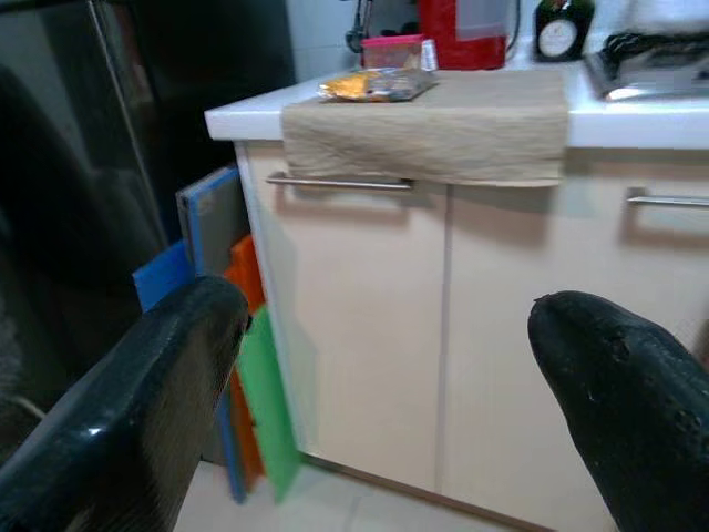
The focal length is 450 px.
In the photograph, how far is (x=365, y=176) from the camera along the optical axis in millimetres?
572

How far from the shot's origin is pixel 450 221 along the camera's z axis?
57.2cm

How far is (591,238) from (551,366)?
474 mm

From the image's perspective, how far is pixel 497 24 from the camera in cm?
79.5

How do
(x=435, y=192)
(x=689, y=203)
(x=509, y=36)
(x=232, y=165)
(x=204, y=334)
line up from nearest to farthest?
(x=204, y=334), (x=689, y=203), (x=435, y=192), (x=232, y=165), (x=509, y=36)

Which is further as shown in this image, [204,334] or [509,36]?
[509,36]

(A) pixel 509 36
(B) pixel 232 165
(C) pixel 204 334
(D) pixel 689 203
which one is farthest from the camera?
(A) pixel 509 36

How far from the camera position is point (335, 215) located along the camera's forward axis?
2.078 feet

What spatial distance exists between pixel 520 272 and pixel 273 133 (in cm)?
36.5

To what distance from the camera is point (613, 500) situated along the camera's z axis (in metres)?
0.075

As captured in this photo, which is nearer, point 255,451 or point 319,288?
point 319,288

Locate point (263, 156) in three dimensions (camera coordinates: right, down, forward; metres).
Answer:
(-0.130, -0.145, 0.631)

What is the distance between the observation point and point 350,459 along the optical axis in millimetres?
917

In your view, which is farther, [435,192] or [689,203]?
[435,192]

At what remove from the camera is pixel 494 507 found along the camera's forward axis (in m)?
0.812

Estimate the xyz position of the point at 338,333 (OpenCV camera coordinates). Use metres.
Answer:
(-0.029, 0.120, 0.747)

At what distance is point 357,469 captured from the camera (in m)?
0.921

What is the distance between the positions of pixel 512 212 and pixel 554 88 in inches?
6.90

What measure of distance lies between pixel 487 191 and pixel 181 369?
19.95 inches

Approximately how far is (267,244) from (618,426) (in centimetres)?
66.9

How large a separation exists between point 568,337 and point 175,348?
70 mm

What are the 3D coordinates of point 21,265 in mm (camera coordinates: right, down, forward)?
(-633, 10, 852)

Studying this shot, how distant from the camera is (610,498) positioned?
7.5 cm
